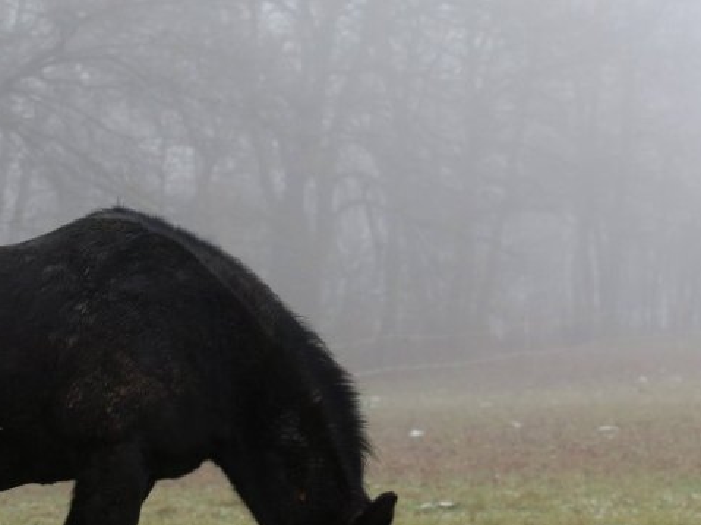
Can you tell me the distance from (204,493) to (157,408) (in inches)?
547

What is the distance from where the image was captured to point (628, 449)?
959 inches

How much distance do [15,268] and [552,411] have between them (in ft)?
83.3

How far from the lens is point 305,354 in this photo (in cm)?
758

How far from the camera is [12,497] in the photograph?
21.0m

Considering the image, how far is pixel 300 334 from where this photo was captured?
25.1ft

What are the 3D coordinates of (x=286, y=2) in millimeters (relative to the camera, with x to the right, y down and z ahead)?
(-1858, -7504, 46893)

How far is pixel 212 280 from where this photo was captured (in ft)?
24.7

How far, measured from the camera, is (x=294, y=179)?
150 ft

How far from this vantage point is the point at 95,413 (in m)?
7.16

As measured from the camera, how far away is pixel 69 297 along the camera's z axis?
737cm

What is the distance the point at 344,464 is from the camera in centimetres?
750

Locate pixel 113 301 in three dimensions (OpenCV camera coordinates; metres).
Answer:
(-1.07, 0.18, 7.33)

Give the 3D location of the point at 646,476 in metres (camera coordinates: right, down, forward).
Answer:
(3.77, 2.73, 21.15)
